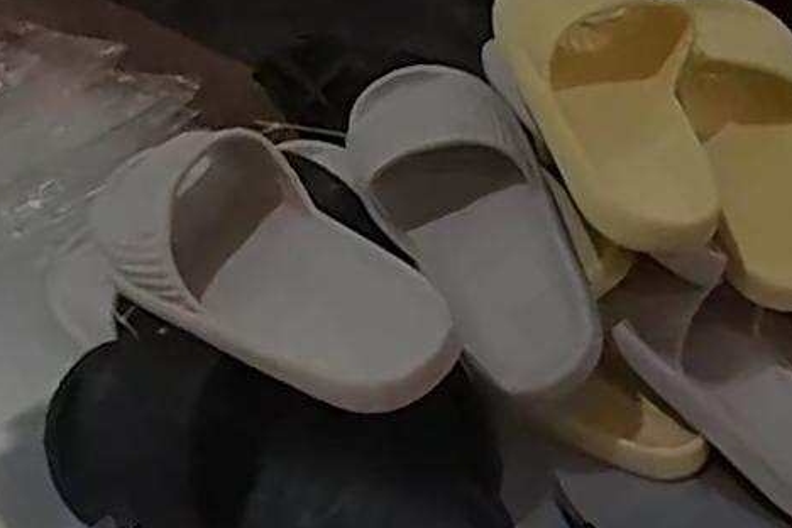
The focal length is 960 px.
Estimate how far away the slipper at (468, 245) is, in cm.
59.8
